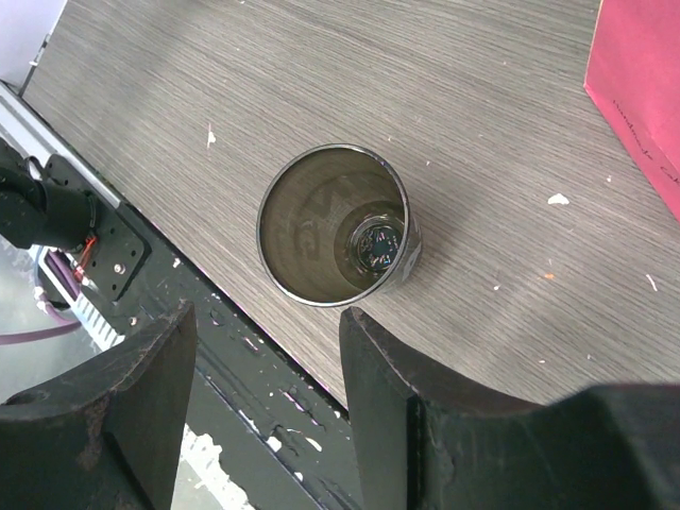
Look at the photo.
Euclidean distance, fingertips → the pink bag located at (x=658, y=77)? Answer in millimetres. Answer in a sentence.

The pink bag sits 180 millimeters from the gripper's fingertips.

